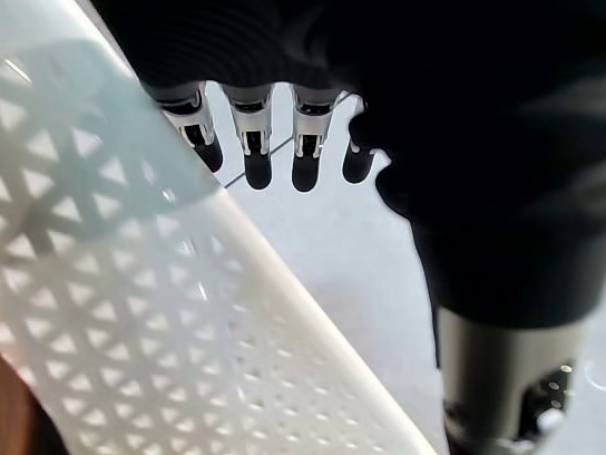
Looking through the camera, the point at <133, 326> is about 4.8 inches away.
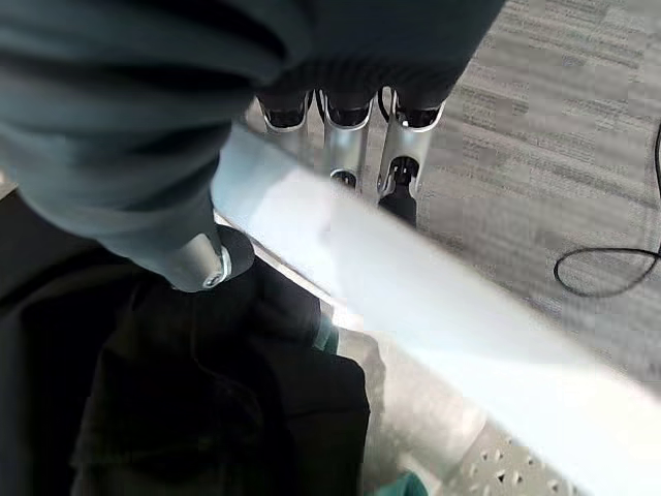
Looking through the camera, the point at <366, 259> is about 3.5 inches away.
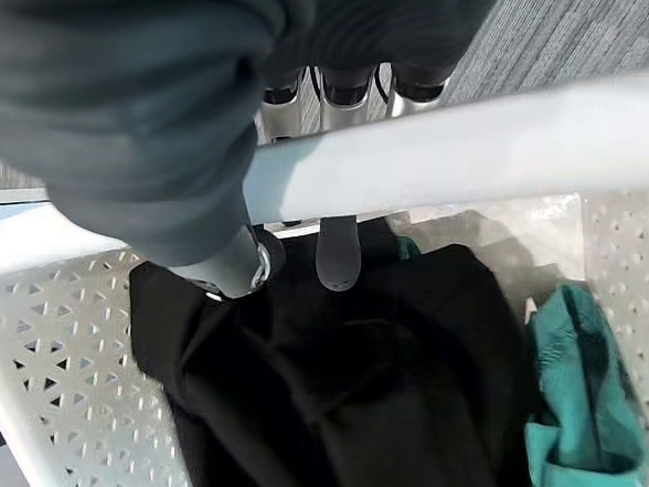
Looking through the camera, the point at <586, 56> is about 21.4 inches away.
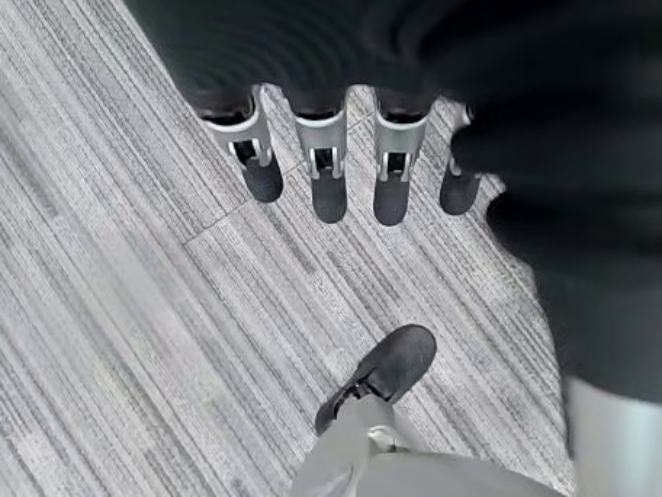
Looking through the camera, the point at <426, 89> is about 2.9 inches away.
